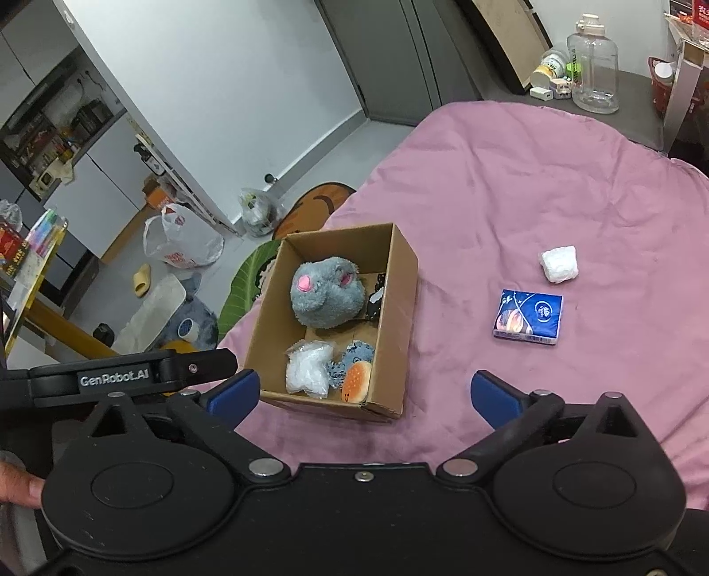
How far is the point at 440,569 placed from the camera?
33 millimetres

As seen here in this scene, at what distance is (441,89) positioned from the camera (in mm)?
1162

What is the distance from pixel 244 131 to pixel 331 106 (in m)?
0.473

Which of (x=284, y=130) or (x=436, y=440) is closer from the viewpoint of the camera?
(x=436, y=440)

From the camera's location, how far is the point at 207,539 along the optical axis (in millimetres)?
36

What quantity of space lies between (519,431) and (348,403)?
0.216 metres

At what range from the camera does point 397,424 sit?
13.11 inches

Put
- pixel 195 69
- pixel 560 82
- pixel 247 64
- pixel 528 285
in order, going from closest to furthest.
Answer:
pixel 528 285 → pixel 560 82 → pixel 195 69 → pixel 247 64

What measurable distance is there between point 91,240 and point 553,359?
2639 mm

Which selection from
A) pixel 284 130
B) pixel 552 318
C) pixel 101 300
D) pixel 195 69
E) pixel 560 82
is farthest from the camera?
pixel 101 300

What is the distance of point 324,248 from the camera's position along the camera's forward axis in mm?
410

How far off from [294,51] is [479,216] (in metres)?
1.280

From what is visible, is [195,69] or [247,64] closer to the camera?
[195,69]

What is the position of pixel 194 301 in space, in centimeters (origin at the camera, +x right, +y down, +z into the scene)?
(-71.1, 4.0, 126.1)

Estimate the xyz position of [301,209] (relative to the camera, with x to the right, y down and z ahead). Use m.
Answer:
(-0.262, -0.347, 1.344)

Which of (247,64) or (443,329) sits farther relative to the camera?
(247,64)

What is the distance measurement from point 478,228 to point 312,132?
1288 mm

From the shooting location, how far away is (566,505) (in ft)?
0.131

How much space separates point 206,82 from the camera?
0.974 meters

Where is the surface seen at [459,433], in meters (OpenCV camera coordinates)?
(0.096, 0.142, 0.303)

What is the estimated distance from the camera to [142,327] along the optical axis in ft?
4.329

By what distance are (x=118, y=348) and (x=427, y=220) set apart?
1620mm

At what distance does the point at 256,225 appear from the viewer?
127.6 centimetres
